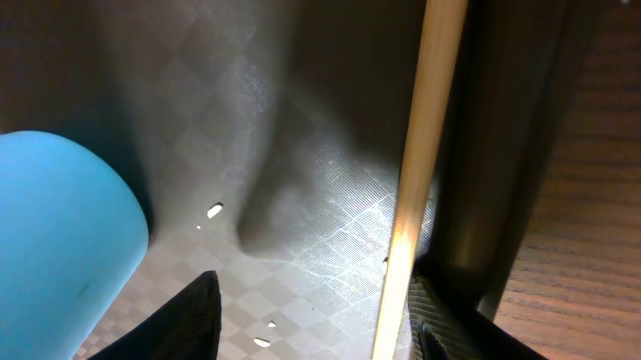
(1) Is the light-blue cup @ <74, 233> less than 50 mm from the gripper's fingertips? True or false?
Solution: false
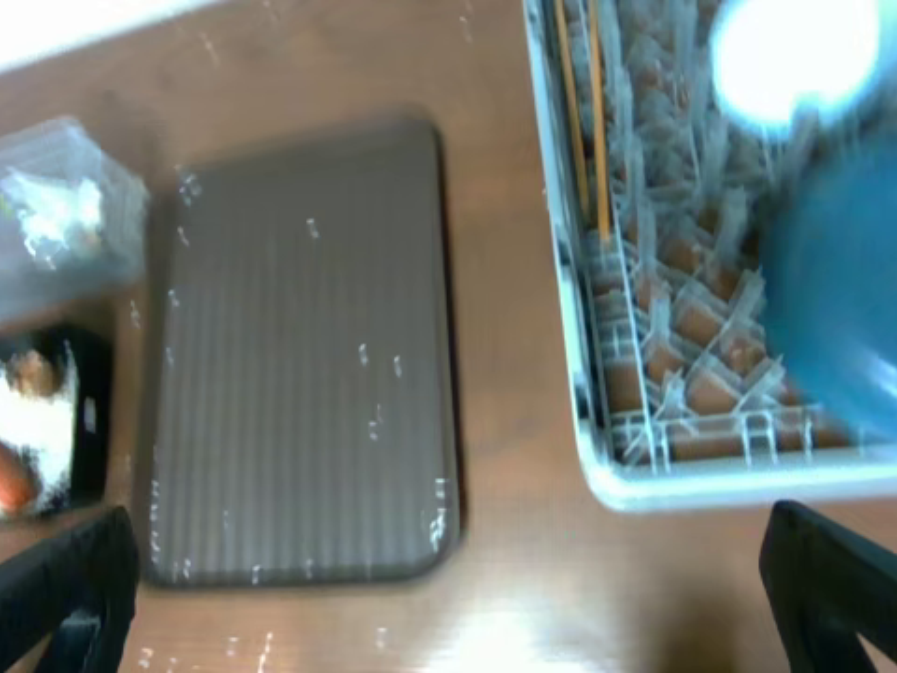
(2) Is the chopstick @ <578, 156> less than 870 mm from the gripper's fingertips? True or false?
Solution: true
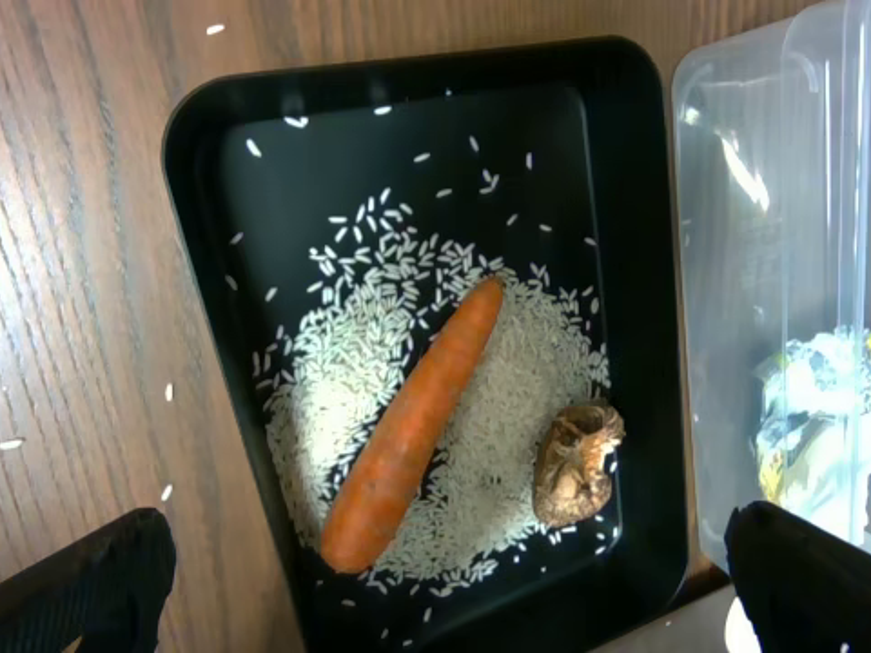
(3) Is the carrot @ <378, 492> less than 80 mm from the gripper's fingertips? True or false?
Solution: false
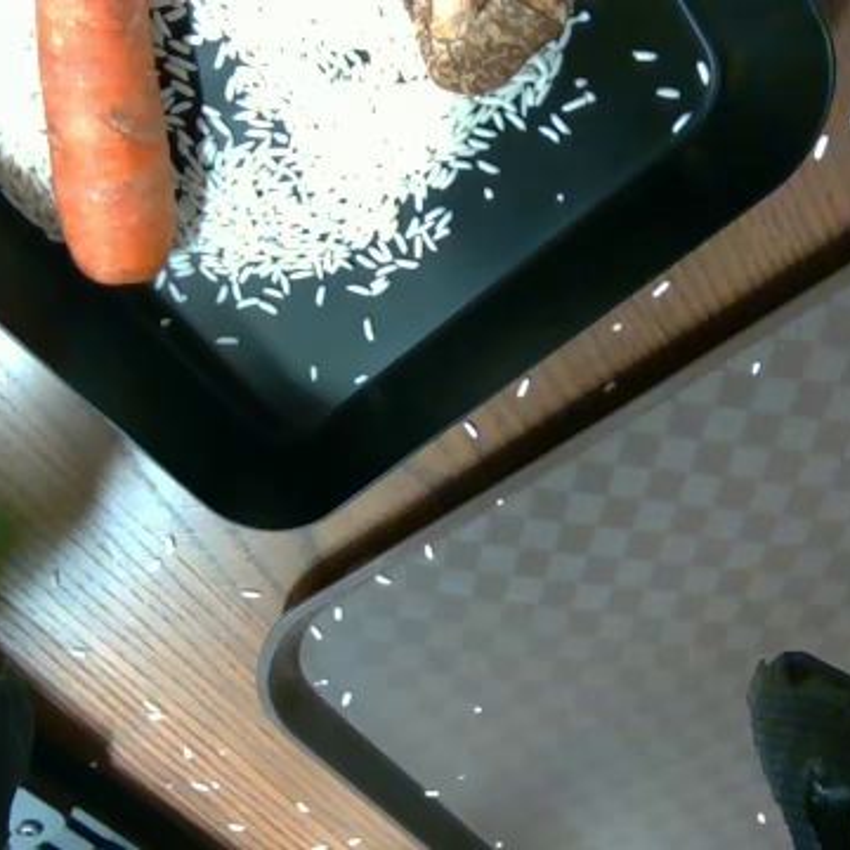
(4) Is the black tray @ <275, 440> less than 280 mm from the gripper's fingertips? True or false?
Solution: true
